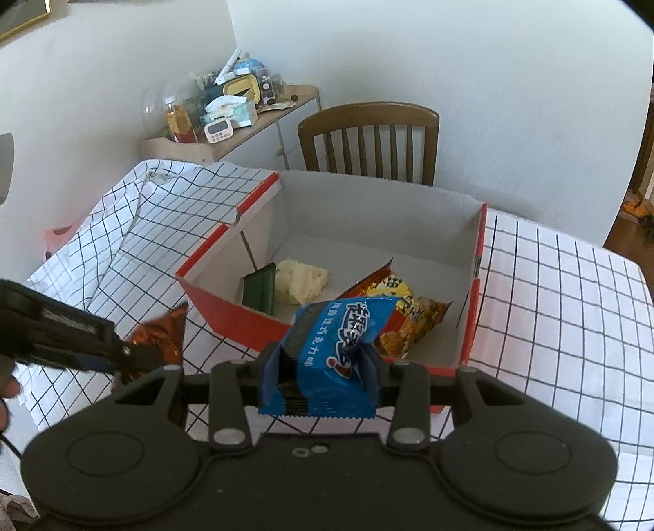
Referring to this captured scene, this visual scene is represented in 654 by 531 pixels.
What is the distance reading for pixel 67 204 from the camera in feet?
2.05

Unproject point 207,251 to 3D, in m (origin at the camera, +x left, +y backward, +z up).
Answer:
(0.124, -0.317, 0.030)

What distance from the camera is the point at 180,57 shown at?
2.565ft

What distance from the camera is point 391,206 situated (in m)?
0.36

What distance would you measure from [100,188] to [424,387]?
98.0 cm

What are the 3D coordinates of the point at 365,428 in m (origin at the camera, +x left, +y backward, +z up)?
(-0.042, -0.262, -0.142)

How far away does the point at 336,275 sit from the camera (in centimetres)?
40.0

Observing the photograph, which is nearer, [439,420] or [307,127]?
[439,420]

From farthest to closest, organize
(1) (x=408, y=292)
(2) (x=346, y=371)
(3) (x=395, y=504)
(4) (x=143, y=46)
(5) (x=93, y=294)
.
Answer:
(4) (x=143, y=46), (5) (x=93, y=294), (1) (x=408, y=292), (2) (x=346, y=371), (3) (x=395, y=504)

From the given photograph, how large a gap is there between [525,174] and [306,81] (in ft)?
3.02

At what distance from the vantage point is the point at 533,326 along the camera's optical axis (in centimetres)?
29.8

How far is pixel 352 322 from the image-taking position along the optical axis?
132 mm

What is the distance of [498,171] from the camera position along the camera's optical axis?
95.1cm

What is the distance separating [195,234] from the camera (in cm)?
52.1

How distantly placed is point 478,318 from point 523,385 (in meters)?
0.10

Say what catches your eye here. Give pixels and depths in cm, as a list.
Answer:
- yellow-red packet (404, 314): 27.8 cm
- pale yellow snack (302, 280): 35.6 cm
- white checked cloth (563, 294): 31.6 cm
- green packet (259, 288): 35.7 cm
- side shelf (263, 121): 85.4 cm
- blue snack packet (339, 343): 12.4 cm

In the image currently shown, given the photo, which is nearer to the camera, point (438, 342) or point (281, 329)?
point (281, 329)

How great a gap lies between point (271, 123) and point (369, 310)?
892 mm
